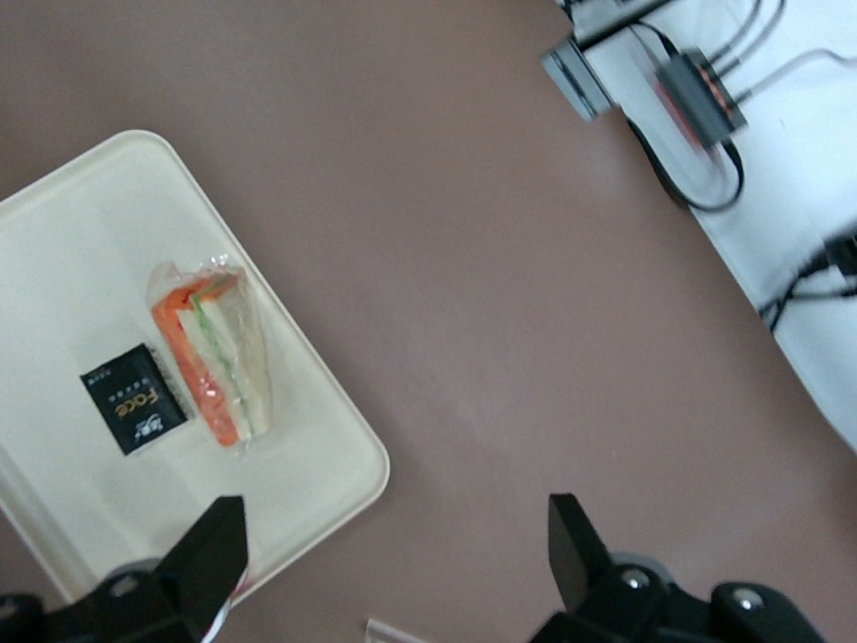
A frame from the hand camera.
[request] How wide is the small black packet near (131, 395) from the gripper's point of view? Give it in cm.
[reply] 5.3 cm.
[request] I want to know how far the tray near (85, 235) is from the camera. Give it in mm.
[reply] 433 mm.
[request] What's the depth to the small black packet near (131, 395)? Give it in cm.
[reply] 40.0 cm.
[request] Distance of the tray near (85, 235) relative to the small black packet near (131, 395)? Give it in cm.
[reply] 14.8 cm.
